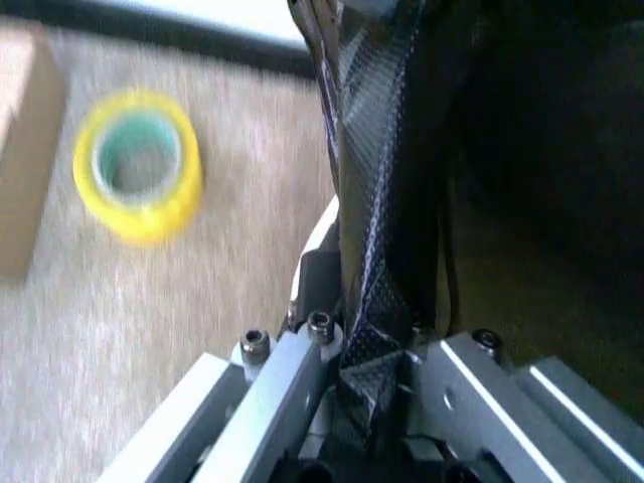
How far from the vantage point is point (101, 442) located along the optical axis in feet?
0.99

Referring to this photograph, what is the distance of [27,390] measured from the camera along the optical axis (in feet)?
1.00

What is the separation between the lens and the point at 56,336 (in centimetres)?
32.2

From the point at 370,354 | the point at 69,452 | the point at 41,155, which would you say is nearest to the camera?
the point at 370,354

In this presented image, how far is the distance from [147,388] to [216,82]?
0.939 ft

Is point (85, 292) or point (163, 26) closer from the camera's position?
point (85, 292)

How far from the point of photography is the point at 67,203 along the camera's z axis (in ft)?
1.17

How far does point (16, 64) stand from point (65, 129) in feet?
0.21

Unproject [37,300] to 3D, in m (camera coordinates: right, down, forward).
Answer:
(-0.287, 0.043, 0.328)

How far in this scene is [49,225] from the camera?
34.7 cm

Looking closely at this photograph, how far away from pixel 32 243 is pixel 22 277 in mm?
28

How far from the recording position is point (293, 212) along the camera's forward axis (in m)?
0.40

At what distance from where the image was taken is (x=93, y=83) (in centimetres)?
39.3

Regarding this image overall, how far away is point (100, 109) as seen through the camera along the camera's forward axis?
34.7 centimetres

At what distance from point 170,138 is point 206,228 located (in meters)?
0.09

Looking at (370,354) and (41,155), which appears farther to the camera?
(41,155)

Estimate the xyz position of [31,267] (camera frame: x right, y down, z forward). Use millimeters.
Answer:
(-299, 18, 334)

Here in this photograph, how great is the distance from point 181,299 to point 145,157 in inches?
5.32

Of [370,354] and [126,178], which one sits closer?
[370,354]

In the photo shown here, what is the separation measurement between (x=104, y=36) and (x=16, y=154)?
15.8 cm

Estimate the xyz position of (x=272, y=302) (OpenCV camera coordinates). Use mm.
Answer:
(-53, 49, 365)

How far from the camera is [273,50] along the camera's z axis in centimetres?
41.1

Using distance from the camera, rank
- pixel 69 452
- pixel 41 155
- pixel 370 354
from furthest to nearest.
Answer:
1. pixel 41 155
2. pixel 69 452
3. pixel 370 354
